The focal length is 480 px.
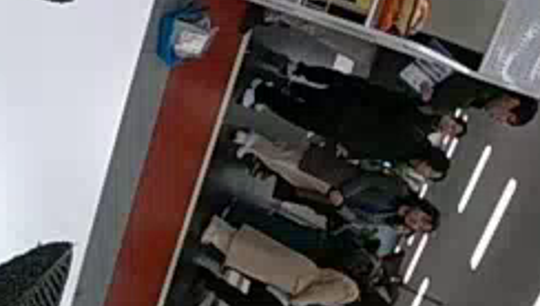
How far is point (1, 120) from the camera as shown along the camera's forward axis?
1.268 ft

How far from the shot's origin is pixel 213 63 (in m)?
2.889

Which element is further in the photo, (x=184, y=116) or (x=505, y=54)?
(x=184, y=116)

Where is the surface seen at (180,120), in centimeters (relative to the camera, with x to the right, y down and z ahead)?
(-52.3, -18.9, 278.2)

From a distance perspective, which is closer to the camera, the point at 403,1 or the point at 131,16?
the point at 131,16

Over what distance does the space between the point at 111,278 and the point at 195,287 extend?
1.734 meters

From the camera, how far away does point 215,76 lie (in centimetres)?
299.5

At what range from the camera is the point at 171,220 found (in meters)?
3.274

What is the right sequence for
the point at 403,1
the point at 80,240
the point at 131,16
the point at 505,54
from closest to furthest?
the point at 131,16 < the point at 80,240 < the point at 403,1 < the point at 505,54

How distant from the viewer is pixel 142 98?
224.9cm

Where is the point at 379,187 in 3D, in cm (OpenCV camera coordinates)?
(72.5, 22.4, 321.4)

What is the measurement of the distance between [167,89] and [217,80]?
2.038ft

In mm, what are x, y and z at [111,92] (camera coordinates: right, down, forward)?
(-172, -66, 515)

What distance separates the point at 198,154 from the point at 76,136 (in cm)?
276.5

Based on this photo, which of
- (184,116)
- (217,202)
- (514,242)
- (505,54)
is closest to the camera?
(505,54)

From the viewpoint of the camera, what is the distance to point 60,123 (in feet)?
1.511

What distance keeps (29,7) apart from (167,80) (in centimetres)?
210.1

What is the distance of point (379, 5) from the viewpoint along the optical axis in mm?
1301

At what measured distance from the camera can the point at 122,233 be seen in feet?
8.727

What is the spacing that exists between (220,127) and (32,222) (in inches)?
115.39

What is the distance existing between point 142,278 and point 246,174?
158.7cm

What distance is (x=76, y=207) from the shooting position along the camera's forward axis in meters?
0.545

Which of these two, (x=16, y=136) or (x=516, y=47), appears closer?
(x=16, y=136)
